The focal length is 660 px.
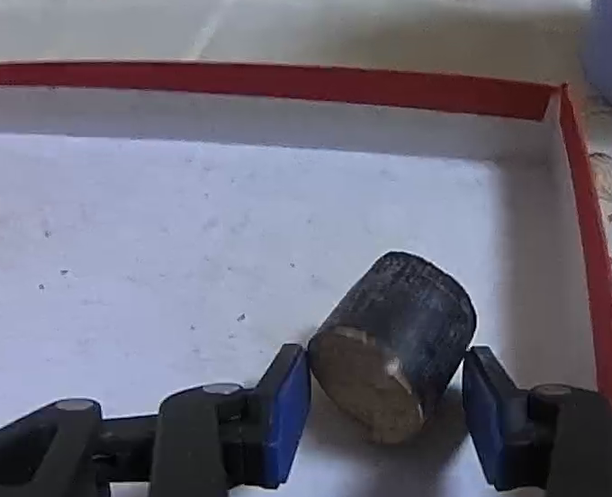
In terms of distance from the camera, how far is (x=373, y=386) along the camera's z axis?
0.135 metres

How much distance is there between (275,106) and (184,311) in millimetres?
91

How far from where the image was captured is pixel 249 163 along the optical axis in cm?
25.6

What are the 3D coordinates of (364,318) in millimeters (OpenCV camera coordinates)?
(12, 14, 136)

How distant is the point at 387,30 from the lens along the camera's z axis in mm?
346

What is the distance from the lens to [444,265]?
21.0cm

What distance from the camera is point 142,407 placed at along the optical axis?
18.1 cm

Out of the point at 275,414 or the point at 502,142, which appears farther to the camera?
the point at 502,142

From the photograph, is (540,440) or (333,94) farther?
(333,94)

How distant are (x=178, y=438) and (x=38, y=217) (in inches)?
7.32

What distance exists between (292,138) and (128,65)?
0.244 ft

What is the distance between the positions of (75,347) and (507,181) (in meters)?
0.159

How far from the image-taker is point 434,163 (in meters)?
0.247

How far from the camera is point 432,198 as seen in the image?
23.3cm

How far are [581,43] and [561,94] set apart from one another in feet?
0.374

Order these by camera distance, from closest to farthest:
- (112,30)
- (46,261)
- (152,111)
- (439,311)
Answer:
(439,311) → (46,261) → (152,111) → (112,30)

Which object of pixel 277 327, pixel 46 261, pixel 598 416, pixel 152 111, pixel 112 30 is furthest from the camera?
pixel 112 30

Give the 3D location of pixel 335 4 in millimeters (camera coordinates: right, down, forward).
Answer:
(15, -143, 376)

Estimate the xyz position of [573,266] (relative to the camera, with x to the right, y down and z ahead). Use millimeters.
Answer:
(77, 6, 183)

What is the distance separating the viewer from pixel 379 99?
0.796 ft

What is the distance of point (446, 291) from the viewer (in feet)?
0.473

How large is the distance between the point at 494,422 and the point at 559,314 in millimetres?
94
